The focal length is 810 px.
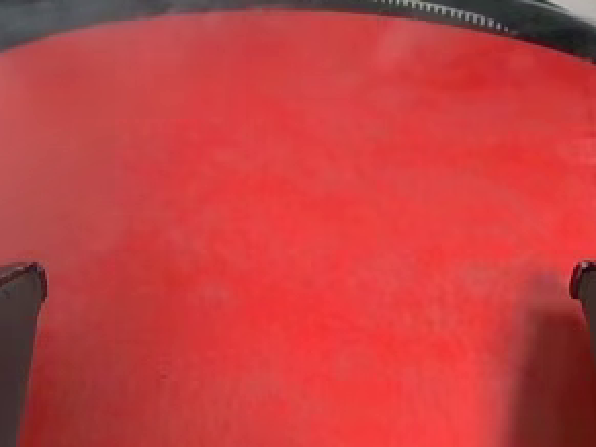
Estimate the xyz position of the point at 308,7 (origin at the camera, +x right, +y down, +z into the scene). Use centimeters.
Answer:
(0.2, -3.9, 14.5)

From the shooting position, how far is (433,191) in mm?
120

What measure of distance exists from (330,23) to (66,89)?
0.047 m

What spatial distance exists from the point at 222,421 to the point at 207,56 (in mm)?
67

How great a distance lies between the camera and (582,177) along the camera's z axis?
120 millimetres

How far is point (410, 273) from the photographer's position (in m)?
0.112

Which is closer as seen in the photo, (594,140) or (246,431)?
(246,431)

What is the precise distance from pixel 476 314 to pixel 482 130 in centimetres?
3.2

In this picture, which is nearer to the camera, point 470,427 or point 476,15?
point 470,427

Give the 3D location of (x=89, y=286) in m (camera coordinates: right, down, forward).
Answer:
(-0.029, 0.009, 0.111)

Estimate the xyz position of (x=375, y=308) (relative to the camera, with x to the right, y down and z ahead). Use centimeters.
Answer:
(1.0, 1.1, 10.9)

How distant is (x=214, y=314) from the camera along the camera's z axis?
0.108m

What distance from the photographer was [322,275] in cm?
11.2

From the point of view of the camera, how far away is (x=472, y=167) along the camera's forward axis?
123 millimetres

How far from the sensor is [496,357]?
0.343ft

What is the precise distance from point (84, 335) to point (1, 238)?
22 millimetres

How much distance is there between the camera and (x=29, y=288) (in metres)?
0.098

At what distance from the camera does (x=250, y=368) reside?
0.339ft

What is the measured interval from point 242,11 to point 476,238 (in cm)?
6.1
